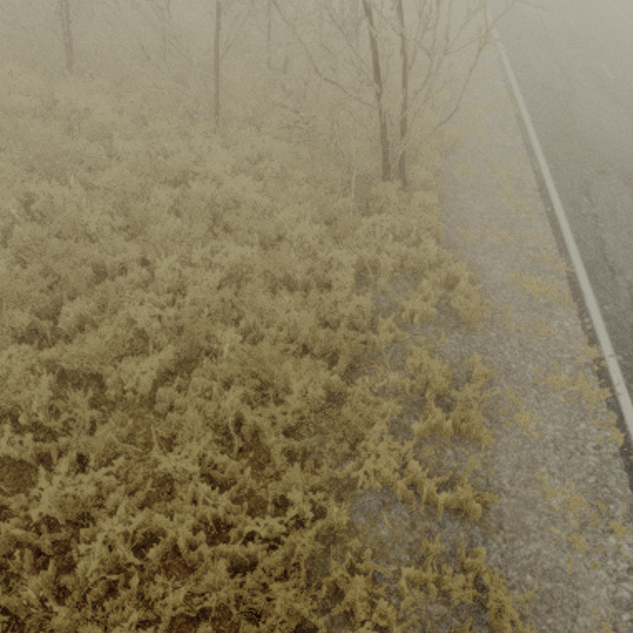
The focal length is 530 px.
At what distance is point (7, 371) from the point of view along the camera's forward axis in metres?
6.70

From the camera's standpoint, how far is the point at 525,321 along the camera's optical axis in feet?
26.7

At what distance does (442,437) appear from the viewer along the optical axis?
6.62 metres

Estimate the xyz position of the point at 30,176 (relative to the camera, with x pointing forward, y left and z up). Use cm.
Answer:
(931, 458, 234)

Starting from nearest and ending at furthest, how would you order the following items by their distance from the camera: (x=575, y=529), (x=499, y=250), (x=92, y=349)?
1. (x=575, y=529)
2. (x=92, y=349)
3. (x=499, y=250)

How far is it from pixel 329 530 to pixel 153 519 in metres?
1.77

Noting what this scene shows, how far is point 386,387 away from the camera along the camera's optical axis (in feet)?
23.4

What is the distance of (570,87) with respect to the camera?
1473 cm

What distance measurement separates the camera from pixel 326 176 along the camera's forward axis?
10.2 meters

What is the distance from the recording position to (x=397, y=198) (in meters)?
9.37

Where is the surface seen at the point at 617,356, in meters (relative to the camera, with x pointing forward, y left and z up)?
(7.58, -4.59, -0.60)

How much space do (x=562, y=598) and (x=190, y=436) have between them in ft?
14.2

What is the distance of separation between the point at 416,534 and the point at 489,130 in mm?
10336

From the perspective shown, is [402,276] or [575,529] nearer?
[575,529]

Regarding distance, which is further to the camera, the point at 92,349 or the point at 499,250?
the point at 499,250

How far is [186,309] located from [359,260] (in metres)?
2.83

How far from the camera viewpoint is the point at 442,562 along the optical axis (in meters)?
5.66

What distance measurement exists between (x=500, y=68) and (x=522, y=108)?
9.82ft

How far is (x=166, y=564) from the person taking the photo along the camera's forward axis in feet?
18.8

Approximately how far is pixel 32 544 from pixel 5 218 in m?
4.84

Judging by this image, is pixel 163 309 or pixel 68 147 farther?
pixel 68 147

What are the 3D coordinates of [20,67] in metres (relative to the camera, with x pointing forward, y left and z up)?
(11.47, 5.93, 5.15)

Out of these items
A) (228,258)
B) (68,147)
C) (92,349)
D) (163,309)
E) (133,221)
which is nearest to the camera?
(92,349)
